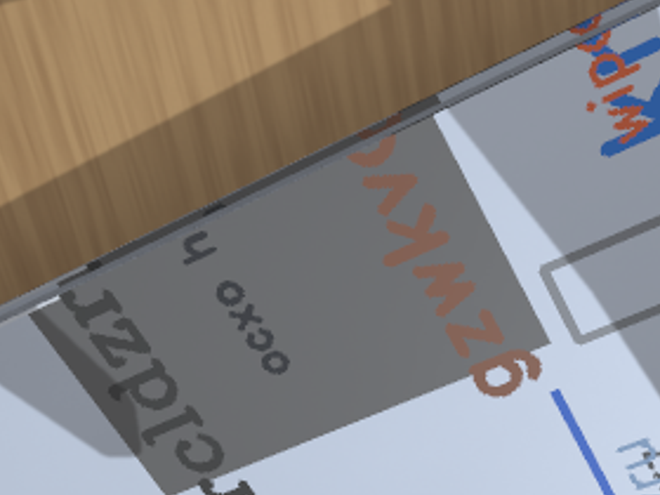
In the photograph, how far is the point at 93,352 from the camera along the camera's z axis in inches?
6.25

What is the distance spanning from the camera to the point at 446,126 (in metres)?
0.13

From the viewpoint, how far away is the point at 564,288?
142 millimetres

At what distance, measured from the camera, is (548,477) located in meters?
0.16

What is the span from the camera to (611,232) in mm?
137

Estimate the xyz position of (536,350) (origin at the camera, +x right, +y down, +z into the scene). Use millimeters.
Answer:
(33, 16, 147)

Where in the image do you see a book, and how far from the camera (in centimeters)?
(463, 451), 15.7 centimeters

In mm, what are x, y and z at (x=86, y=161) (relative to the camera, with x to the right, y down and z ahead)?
(-40, -14, 158)

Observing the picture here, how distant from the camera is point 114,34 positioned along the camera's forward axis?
0.488ft

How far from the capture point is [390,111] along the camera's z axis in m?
0.15

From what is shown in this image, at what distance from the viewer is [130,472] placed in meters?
0.17
